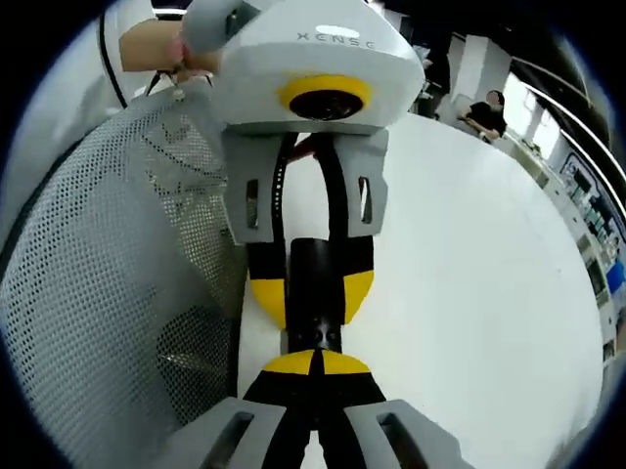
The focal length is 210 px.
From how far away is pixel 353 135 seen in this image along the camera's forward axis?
0.095 m

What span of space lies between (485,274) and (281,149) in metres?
0.257

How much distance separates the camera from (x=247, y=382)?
0.119m

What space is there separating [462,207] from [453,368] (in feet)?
0.782

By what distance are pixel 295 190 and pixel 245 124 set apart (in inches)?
6.60

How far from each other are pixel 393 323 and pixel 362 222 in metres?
0.094

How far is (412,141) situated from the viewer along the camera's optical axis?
0.383 metres

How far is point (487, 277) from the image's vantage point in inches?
7.28

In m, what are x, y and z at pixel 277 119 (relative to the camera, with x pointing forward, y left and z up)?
(0.070, 0.015, 0.052)

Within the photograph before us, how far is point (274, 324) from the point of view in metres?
0.147

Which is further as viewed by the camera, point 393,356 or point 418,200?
point 418,200

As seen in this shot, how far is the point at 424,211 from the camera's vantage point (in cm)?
23.8

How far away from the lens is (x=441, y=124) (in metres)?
0.571

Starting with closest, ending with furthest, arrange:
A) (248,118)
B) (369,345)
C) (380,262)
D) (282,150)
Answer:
(248,118), (282,150), (369,345), (380,262)

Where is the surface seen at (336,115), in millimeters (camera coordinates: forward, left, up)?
(60, -8, 47)

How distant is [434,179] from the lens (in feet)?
0.959

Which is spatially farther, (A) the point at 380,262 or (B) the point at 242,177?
(A) the point at 380,262

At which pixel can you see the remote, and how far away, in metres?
(314,283), 0.152 metres
